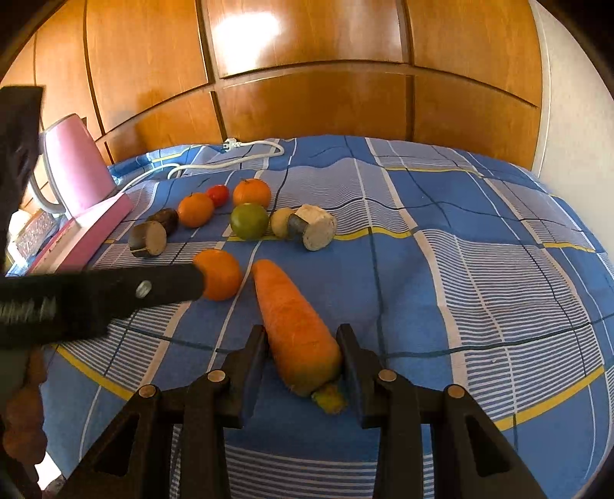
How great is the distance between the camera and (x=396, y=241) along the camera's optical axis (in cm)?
17.3

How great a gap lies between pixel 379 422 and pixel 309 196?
8.65 inches

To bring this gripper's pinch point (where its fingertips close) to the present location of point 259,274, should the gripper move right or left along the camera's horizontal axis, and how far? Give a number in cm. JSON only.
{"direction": "left", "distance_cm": 2.7}

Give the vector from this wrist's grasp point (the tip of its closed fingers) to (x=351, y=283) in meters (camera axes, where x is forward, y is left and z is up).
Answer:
(0.020, -0.031, 0.026)

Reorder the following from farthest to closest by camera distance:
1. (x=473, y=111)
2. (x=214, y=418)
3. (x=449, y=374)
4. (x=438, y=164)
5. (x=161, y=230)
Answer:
(x=473, y=111) > (x=438, y=164) > (x=161, y=230) > (x=449, y=374) > (x=214, y=418)

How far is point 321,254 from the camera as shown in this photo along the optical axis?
6.90 inches

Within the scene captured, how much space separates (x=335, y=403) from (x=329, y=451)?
0.023 m

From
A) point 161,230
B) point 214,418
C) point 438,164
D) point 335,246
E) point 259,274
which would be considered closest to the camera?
point 214,418

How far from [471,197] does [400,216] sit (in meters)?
0.116

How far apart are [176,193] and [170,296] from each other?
25.9cm

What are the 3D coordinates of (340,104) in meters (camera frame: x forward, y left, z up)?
(0.373, -0.076, 0.314)

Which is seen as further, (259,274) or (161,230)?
(161,230)

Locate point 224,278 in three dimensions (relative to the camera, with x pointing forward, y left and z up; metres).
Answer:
(0.137, 0.046, -0.006)

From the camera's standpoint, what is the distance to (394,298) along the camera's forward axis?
0.132m

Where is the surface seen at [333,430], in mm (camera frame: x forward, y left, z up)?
(85, -14, -71)

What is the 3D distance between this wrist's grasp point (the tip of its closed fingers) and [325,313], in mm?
17

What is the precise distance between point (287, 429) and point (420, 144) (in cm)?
48.0

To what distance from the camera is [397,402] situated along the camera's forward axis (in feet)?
0.204

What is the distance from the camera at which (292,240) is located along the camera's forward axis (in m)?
0.180

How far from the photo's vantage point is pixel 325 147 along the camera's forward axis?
0.349 metres

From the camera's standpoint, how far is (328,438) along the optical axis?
0.082 meters

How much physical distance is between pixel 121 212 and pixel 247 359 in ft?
1.077

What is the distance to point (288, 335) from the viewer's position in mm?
100

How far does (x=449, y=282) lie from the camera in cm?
13.4

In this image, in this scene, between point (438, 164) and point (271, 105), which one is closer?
point (438, 164)

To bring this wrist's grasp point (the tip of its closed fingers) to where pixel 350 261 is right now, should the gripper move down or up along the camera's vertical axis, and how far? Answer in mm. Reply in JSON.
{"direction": "up", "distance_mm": 40}
